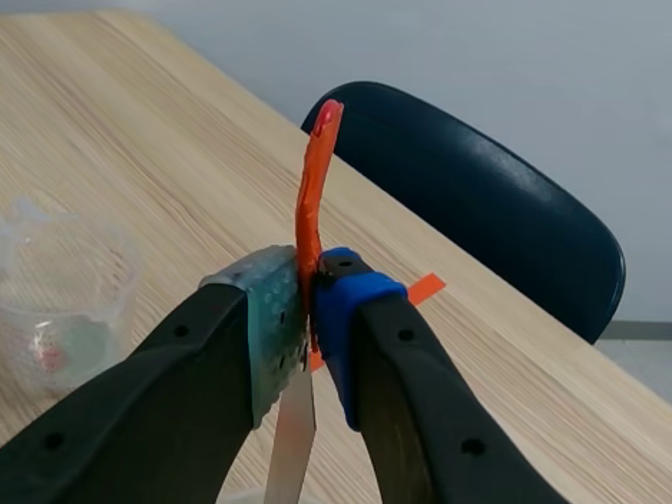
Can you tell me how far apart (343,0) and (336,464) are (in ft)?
2.45

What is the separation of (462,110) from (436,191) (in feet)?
1.50

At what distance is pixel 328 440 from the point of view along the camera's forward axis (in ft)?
1.29

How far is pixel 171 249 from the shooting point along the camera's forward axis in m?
0.50

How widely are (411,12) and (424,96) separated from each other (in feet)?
0.51

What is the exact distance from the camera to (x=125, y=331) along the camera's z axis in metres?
0.40

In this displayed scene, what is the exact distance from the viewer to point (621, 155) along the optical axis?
116.3cm

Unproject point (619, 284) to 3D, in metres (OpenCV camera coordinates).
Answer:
(0.280, 0.032, 0.540)

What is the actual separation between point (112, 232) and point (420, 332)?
34.0 centimetres

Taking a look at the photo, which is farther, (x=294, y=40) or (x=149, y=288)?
(x=294, y=40)

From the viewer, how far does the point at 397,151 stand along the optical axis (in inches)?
26.55

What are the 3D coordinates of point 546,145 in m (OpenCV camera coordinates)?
(0.429, -0.218, 1.123)

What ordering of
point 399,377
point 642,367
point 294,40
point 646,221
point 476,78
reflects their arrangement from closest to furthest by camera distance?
1. point 399,377
2. point 294,40
3. point 476,78
4. point 646,221
5. point 642,367

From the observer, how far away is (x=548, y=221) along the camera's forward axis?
1.932 ft

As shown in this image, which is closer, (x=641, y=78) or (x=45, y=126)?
(x=45, y=126)

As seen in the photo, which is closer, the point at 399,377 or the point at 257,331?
the point at 399,377

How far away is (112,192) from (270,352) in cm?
48.0

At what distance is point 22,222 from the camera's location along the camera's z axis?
1.242 ft

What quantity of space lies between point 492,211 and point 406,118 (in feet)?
0.51

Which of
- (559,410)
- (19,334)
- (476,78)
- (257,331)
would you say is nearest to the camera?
(257,331)

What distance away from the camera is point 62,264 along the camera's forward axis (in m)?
0.41

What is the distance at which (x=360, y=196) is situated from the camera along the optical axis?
2.068 feet

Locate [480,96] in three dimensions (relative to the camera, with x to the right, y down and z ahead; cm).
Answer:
(26.9, -28.9, 103.1)
